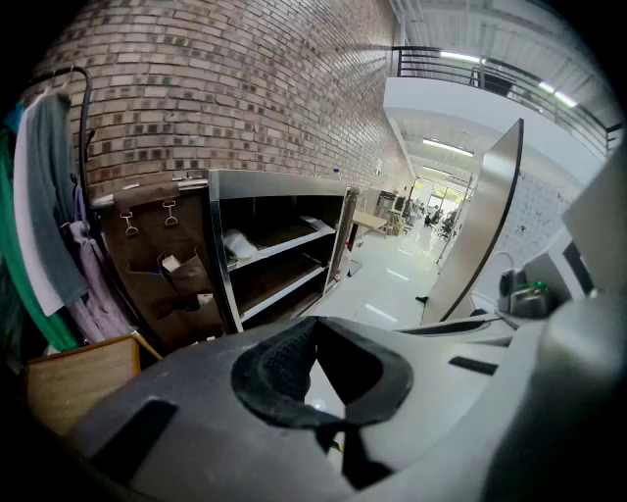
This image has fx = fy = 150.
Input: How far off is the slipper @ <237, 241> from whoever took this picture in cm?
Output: 57 cm.
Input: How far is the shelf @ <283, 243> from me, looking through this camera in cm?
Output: 69 cm.
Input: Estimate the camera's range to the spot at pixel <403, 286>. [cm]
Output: 188 cm.
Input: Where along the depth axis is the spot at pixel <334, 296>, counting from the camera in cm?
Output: 154 cm.
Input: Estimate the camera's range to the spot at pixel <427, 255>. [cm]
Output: 305 cm.
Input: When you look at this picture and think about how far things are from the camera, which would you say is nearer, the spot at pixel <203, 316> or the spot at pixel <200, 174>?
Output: The spot at pixel <203, 316>.
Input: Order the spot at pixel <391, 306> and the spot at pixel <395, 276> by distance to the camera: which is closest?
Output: The spot at pixel <391, 306>.
